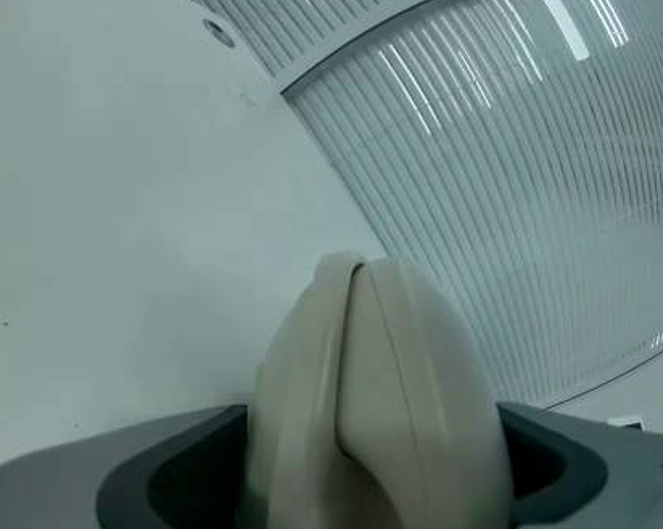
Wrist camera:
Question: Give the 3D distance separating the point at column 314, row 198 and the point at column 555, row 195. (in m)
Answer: 0.453 metres.

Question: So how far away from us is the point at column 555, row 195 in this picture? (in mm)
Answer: 348 millimetres.

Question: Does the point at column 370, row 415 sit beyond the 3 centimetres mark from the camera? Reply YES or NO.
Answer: YES.

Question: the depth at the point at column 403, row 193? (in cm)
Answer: 43.7 centimetres.

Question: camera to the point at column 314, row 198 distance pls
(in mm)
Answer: 309 millimetres.

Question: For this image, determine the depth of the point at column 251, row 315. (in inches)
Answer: 5.5 inches.

